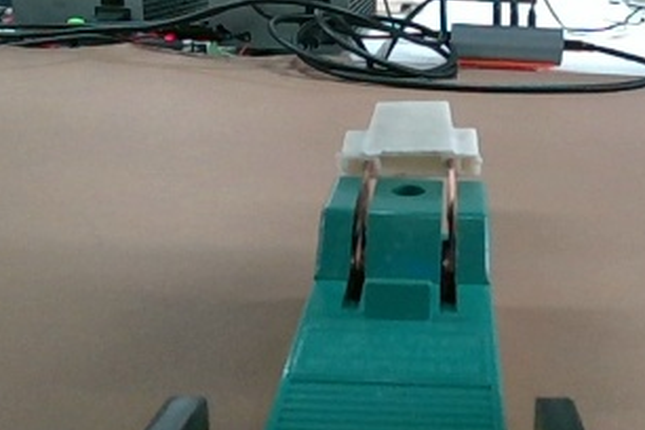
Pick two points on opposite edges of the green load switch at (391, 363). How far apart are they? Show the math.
Actual size ≈ 4.2 cm
Opposite edges: (285, 363), (500, 363)
Size in the image = 500 - 285 = 215 px
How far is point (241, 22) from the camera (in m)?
0.664
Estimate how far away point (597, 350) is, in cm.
23.1
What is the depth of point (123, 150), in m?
0.398
